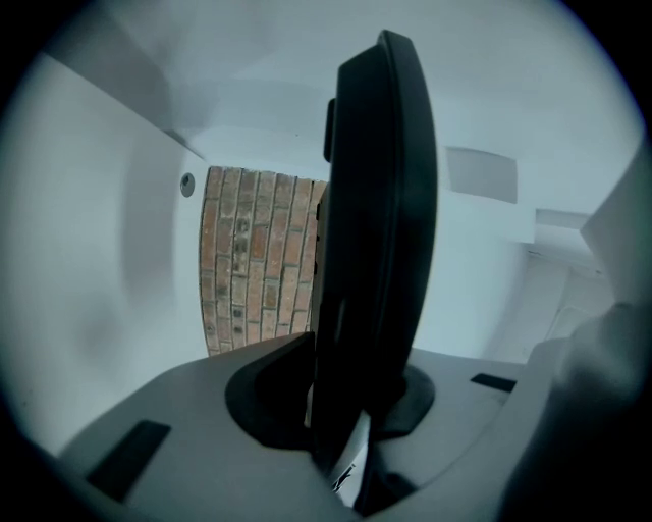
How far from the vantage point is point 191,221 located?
355 millimetres

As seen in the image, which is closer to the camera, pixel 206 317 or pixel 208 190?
pixel 208 190

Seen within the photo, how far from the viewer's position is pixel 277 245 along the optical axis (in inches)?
18.24

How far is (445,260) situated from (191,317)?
867 mm

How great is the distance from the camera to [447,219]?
36.4 cm

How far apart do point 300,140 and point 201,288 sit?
1.790ft

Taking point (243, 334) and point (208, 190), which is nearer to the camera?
point (208, 190)

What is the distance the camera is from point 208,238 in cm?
41.1

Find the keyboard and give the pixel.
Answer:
[377,236]

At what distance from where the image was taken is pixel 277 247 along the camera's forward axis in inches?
18.30

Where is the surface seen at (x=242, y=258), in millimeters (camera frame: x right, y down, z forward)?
(-267, -8, 452)

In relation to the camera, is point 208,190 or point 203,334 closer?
point 208,190

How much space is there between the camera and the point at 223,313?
490 mm

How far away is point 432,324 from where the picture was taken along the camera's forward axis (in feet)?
1.569

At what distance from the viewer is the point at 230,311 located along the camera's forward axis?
1.618 feet

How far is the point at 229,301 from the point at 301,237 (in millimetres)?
341

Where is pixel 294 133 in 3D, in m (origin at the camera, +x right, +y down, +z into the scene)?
(-0.057, -0.227, 0.223)

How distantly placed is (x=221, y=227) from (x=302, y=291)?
33.3 centimetres
